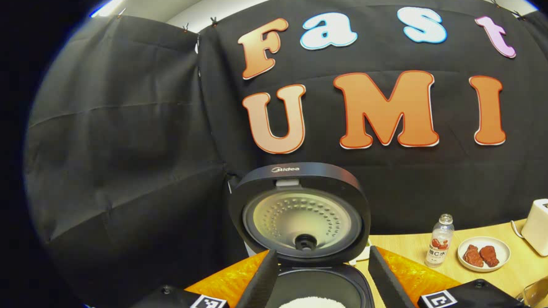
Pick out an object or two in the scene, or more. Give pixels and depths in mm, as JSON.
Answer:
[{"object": "rice cooker", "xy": [307, 289], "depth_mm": 328}]

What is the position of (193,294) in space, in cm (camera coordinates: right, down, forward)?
(-4.5, 7.4, 6.7)

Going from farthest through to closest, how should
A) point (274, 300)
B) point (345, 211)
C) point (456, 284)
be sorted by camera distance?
point (274, 300) → point (345, 211) → point (456, 284)

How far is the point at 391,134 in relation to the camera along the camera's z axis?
569 millimetres

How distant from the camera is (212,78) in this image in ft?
3.242

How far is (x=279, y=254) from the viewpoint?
1.152 feet

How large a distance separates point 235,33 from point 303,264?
1188 millimetres

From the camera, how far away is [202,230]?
0.836 metres

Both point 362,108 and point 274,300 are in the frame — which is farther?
point 362,108

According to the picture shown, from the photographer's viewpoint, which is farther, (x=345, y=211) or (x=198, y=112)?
(x=198, y=112)

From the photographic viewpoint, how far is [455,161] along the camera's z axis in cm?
47.1

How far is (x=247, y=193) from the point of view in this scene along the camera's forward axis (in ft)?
0.919

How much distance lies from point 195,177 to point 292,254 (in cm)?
66.5

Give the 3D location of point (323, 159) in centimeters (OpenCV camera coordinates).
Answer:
(18.7, 2.2, 72.6)

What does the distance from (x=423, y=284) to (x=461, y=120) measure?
2.292 feet

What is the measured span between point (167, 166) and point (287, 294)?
68.9 cm

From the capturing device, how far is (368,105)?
23.35 inches

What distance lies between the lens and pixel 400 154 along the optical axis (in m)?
0.569
